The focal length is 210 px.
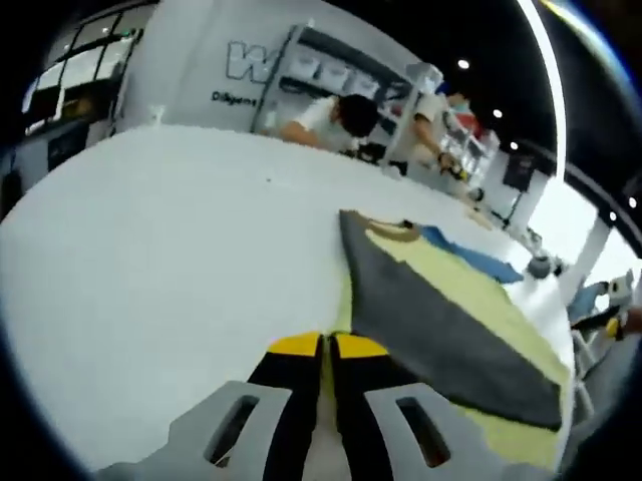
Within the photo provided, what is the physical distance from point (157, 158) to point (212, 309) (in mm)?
351

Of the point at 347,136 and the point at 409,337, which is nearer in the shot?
the point at 409,337

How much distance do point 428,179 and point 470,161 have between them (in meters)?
2.855

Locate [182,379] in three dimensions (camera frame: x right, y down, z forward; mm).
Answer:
(-74, 71, 73)

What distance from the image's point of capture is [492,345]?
0.508ft

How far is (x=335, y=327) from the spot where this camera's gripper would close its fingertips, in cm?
1.9

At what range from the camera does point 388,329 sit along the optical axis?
14.6cm

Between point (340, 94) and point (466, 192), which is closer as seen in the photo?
point (340, 94)

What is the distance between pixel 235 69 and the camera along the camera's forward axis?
1.615 meters

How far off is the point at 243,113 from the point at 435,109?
6.472 ft

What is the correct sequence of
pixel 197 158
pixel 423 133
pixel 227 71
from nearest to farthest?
pixel 197 158, pixel 423 133, pixel 227 71

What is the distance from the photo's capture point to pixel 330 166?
62.5 centimetres

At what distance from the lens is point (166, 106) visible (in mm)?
1384

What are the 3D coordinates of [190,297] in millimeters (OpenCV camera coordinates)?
(-90, 37, 117)

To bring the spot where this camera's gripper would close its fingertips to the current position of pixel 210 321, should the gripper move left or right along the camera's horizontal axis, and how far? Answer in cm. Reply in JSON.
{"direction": "left", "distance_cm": 6.8}

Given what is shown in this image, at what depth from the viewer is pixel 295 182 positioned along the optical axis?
0.378 meters

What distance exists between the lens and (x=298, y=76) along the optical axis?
1.495 metres

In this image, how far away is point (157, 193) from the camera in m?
0.197

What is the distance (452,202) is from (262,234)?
4.280ft

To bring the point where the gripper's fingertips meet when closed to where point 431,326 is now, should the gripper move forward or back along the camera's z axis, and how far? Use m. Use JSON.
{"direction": "forward", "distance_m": 0.037}

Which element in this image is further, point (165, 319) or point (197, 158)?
point (197, 158)

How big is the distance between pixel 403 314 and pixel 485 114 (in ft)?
15.659

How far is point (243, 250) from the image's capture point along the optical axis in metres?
0.176

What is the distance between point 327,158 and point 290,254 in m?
0.642

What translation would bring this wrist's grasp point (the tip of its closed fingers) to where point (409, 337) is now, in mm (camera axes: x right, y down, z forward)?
(67, 24, 20)

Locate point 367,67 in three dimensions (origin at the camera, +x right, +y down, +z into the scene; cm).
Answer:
(49.5, -207.4, 188.8)

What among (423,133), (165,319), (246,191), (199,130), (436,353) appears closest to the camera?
(165,319)
